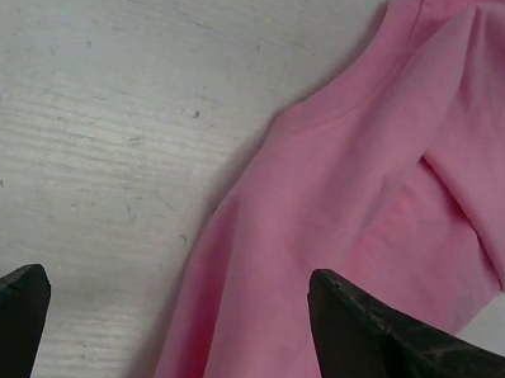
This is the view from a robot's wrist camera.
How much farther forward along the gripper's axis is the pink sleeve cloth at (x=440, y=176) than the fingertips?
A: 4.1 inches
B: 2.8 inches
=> A
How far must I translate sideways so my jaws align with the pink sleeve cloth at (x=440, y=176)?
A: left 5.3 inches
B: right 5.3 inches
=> B
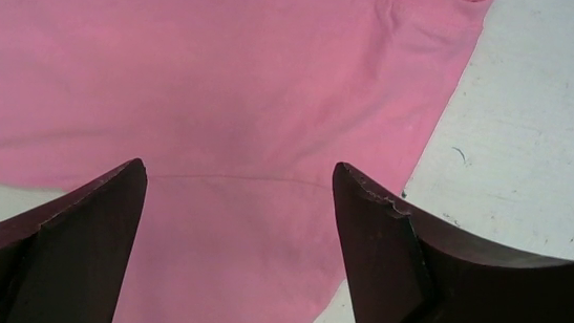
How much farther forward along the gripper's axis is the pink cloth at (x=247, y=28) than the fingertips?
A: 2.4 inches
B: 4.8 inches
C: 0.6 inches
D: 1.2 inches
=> B
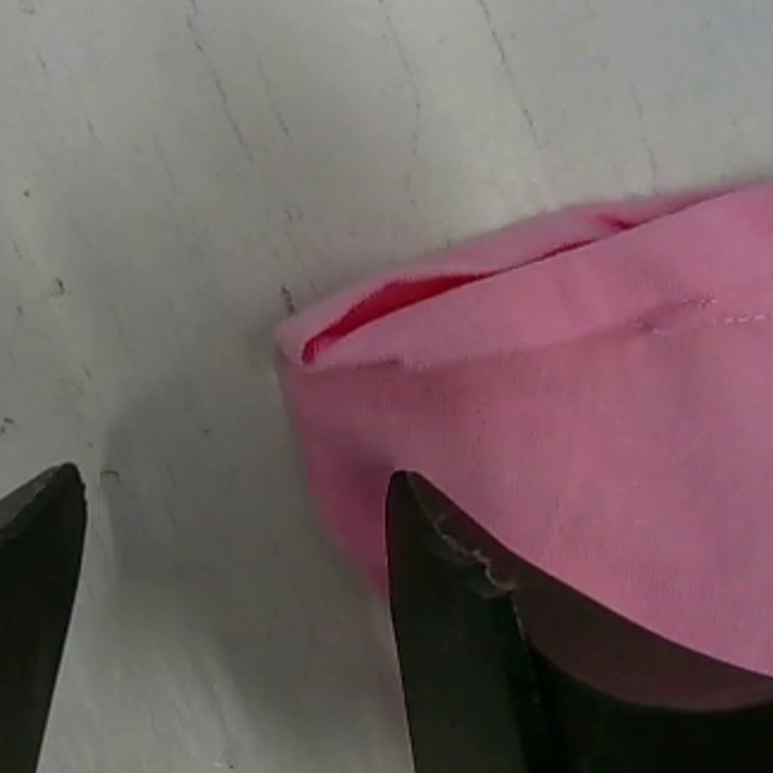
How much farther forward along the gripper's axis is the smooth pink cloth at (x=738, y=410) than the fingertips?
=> 0.3 inches
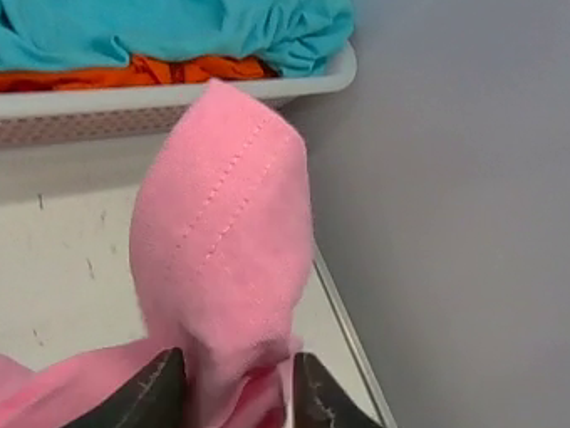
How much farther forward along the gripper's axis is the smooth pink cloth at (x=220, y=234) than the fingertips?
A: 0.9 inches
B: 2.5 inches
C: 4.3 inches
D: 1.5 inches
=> A
